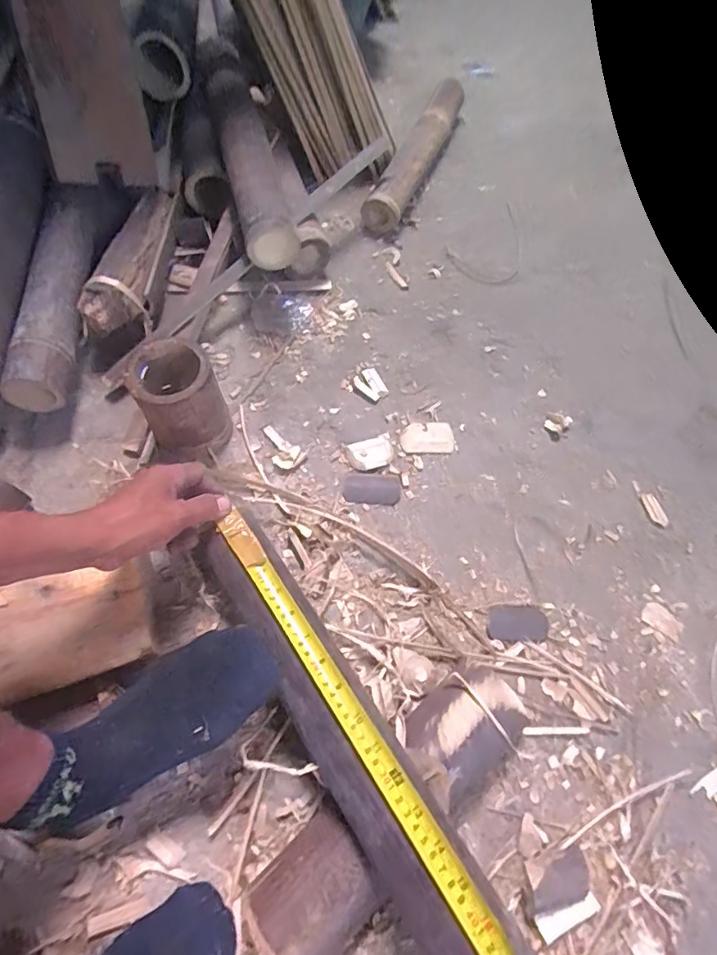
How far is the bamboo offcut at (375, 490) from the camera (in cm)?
61.4
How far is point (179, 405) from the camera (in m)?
0.53
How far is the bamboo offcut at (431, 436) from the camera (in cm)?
64.2
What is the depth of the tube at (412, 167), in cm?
86.0
